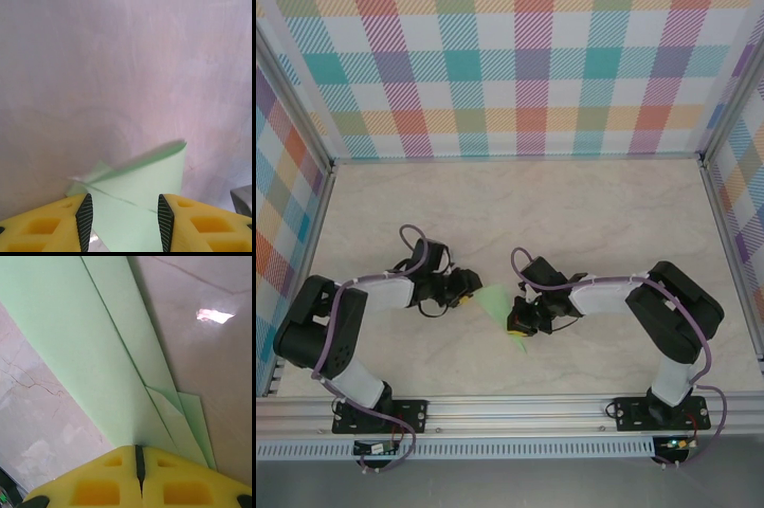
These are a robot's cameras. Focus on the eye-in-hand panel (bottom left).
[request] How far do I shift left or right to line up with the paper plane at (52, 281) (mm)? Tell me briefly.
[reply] It's 24 millimeters to the left.
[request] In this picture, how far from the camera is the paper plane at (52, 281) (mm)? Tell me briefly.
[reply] 78 millimeters from the camera.
